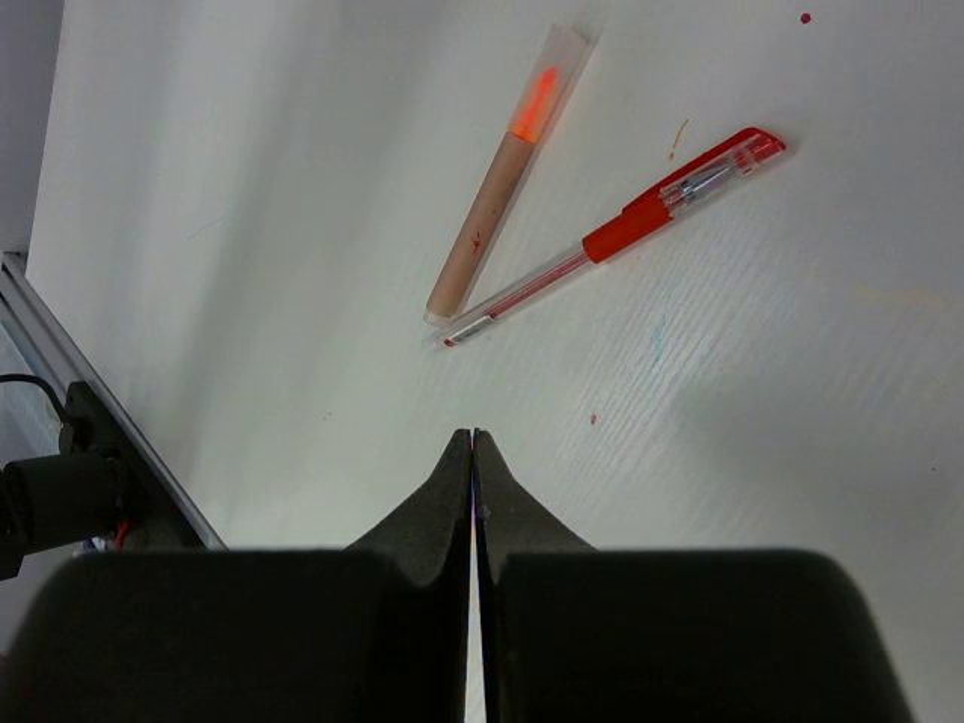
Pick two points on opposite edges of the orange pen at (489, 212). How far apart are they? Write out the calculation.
True size ≈ 12.1 cm
Edge pixels: (438, 325), (573, 30)
Size in the image = sqrt((573 - 438)^2 + (325 - 30)^2) = 324 px
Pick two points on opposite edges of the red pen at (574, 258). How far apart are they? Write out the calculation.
True size ≈ 13.8 cm
Edge pixels: (442, 341), (772, 135)
Size in the image = sqrt((772 - 442)^2 + (341 - 135)^2) = 389 px
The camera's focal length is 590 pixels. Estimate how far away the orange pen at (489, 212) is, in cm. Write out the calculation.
Distance from the camera = focal length * true size / size in the image = 590 * 12.1 / 324 = 22.0 cm
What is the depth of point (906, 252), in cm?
15.5
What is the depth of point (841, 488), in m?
0.167
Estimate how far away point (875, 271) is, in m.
0.159
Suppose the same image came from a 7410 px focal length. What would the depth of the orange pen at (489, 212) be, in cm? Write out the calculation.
Distance from the camera = focal length * true size / size in the image = 7410 * 12.1 / 324 = 276.7 cm
